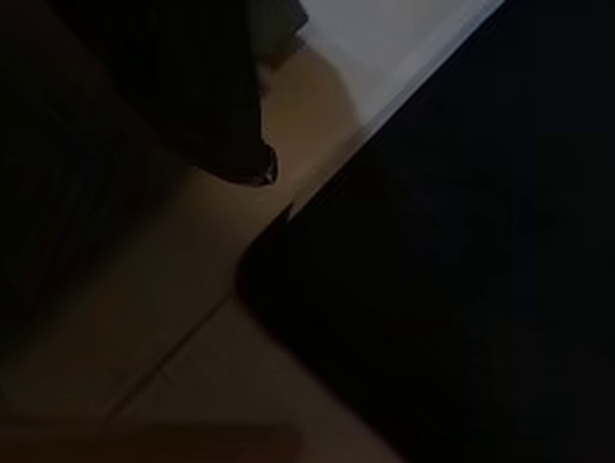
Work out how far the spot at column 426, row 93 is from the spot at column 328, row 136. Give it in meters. 0.086 m.
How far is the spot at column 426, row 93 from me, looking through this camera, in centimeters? 75.9 cm.
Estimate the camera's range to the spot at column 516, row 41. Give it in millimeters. 751 mm.
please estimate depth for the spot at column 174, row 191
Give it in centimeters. 80.8 cm.
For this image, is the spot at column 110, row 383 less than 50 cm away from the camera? No.
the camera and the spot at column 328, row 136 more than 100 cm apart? No.
